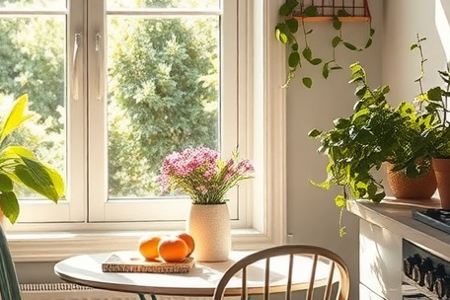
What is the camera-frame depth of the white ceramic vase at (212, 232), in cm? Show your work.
Edges: (209, 204), (209, 262)
Actual size across the view ≈ 18.3 cm
Size in the image = 262 - 204 = 58 px
Focal length ≈ 1140 px
Depth = focal length · actual size / size in the image = 1140 · 18.3 / 58 = 359.7 cm
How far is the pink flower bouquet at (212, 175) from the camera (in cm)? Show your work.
Edges: (163, 160), (253, 177)
Actual size across the view ≈ 28.5 cm
Size in the image = √((253 - 163)² + (177 - 160)²) = 92 px
Depth = focal length · actual size / size in the image = 1140 · 28.5 / 92 = 353.2 cm
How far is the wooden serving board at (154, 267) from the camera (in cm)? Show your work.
Edges: (102, 262), (194, 264)
Actual size across the view ≈ 27.3 cm
Size in the image = √((194 - 102)² + (264 - 262)²) = 92 px
Depth = focal length · actual size / size in the image = 1140 · 27.3 / 92 = 338.3 cm
